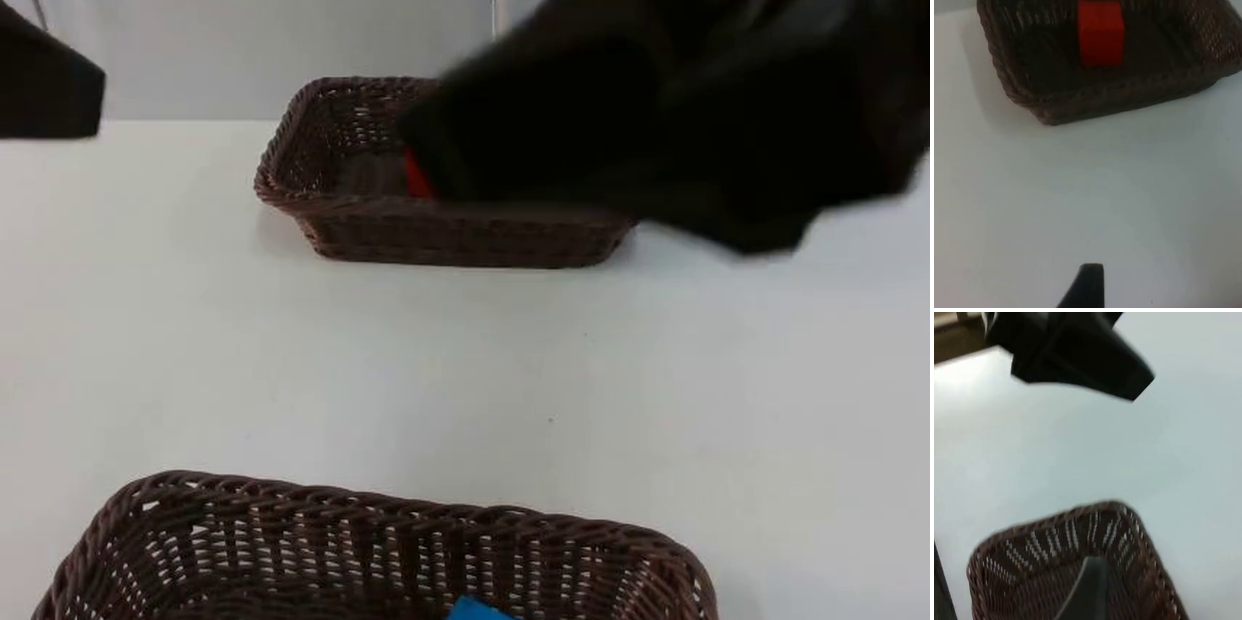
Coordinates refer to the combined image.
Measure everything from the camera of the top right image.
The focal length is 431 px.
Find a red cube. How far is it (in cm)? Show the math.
Pixel: (1101, 31)
Opposite edges: (1077, 33), (1124, 33)
Apparent size = 1124 − 1077 = 47 px
True size ≈ 5.2 cm
Depth = focal length × true size ÷ apparent size = 431 × 5.2 ÷ 47 = 47.7 cm
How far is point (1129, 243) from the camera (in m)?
0.435
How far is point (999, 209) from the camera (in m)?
0.439
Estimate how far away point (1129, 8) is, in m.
0.579
